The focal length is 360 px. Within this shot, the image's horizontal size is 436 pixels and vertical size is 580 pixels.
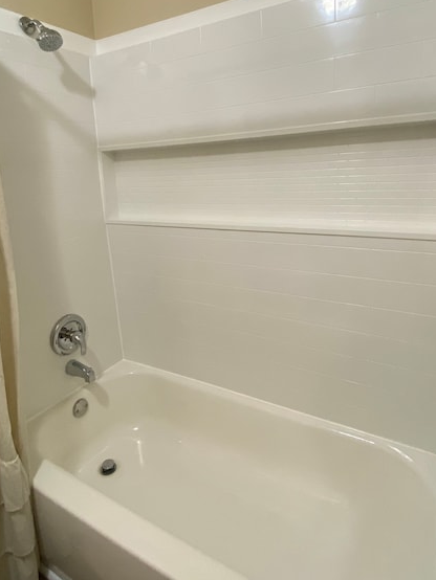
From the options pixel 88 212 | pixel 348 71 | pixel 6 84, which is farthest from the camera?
pixel 88 212

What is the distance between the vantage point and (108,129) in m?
1.56

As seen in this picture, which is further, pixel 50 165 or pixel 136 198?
pixel 136 198

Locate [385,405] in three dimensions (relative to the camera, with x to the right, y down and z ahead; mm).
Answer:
(587, 388, 1362)

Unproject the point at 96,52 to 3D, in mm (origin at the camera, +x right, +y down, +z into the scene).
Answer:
(-563, -1104, 1506)

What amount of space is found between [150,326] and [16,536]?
2.83ft

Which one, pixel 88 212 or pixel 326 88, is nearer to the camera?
pixel 326 88

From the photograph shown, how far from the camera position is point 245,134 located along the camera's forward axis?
1248 mm

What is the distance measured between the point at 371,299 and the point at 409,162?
1.54 feet

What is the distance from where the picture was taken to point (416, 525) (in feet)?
3.91

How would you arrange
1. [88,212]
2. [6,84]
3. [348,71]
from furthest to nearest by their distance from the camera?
1. [88,212]
2. [6,84]
3. [348,71]

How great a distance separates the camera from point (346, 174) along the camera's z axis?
47.8 inches

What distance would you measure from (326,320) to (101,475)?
1.18m

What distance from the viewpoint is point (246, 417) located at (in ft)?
5.40

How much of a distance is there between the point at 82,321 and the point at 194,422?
0.70m

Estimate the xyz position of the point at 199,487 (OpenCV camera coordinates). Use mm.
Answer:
(-76, 779, 1630)

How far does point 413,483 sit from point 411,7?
1464mm

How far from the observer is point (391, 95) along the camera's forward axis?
101 centimetres

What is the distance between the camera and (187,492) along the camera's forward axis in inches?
63.6

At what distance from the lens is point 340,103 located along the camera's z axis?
3.54ft

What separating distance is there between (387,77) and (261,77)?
0.41 m

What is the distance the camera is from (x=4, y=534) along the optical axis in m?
1.29
